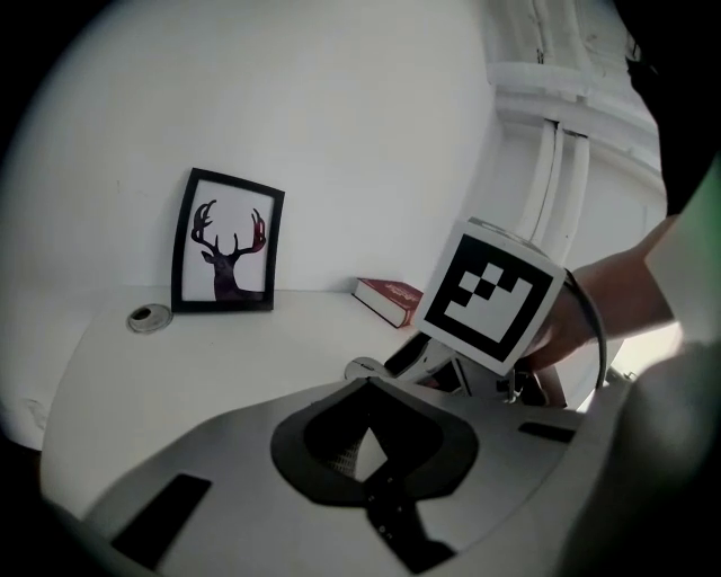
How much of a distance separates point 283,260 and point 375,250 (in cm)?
25.7

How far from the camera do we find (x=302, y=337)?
23.4 centimetres

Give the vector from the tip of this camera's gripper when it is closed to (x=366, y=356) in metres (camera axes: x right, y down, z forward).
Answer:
(-0.002, 0.046, 0.138)

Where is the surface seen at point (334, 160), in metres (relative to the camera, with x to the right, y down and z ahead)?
(-0.056, -0.254, 0.279)

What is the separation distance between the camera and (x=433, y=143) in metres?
0.403

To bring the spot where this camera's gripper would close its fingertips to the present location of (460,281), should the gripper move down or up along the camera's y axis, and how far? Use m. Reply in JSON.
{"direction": "up", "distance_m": 0.059}

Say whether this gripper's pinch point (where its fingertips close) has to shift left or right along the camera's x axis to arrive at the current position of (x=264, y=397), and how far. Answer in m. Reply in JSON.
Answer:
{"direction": "left", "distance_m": 0.101}

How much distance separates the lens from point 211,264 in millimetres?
190

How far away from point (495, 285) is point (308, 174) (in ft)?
1.083

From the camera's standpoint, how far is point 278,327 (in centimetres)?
23.4

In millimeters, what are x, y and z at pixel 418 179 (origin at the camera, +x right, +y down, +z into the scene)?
(167, -337, 445)

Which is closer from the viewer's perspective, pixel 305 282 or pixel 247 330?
pixel 247 330

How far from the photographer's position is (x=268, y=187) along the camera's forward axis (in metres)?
0.231

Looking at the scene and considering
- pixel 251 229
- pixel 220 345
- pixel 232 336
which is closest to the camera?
pixel 220 345

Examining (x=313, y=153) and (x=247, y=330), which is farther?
(x=313, y=153)

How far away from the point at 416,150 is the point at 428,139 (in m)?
0.074

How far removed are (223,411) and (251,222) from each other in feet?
0.812

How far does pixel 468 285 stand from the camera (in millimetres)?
80

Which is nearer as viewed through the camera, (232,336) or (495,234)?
(495,234)

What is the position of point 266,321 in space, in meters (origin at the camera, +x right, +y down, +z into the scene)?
(-0.145, 0.046, 0.234)

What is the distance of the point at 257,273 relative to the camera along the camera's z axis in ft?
0.786

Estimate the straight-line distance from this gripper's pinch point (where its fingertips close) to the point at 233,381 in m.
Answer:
0.140

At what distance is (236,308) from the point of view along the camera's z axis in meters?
0.219

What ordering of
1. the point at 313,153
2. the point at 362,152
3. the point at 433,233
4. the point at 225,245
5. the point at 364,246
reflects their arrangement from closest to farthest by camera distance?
1. the point at 225,245
2. the point at 313,153
3. the point at 362,152
4. the point at 364,246
5. the point at 433,233

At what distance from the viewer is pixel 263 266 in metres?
0.245

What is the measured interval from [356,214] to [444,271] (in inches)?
13.45

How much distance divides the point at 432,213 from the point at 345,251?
38.6 centimetres
